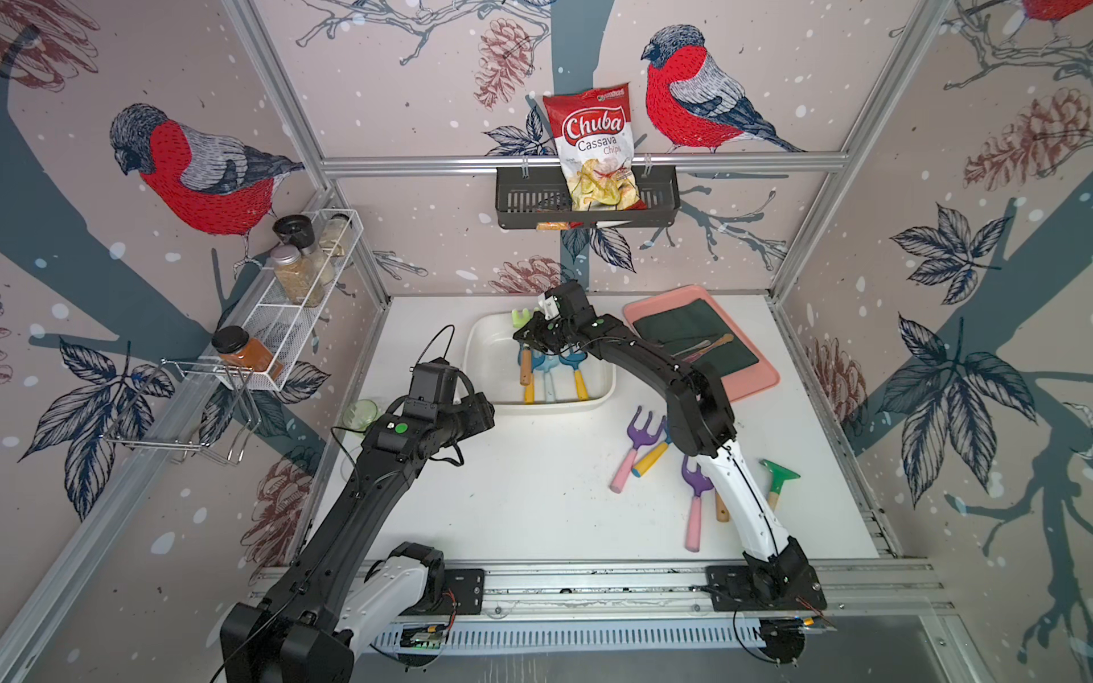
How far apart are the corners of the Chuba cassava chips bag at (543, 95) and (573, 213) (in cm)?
23.6
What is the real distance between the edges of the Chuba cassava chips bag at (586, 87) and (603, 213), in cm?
24.9
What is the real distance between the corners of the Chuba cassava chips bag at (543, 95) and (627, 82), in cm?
17.6
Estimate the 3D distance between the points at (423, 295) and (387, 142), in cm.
46.1
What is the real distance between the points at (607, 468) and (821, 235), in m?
0.810
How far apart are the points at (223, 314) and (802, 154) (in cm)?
123.5
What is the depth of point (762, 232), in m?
1.155
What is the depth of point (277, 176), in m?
0.843
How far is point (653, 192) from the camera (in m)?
0.956
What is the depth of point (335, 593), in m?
0.466
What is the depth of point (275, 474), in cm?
82.0
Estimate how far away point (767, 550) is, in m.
0.644
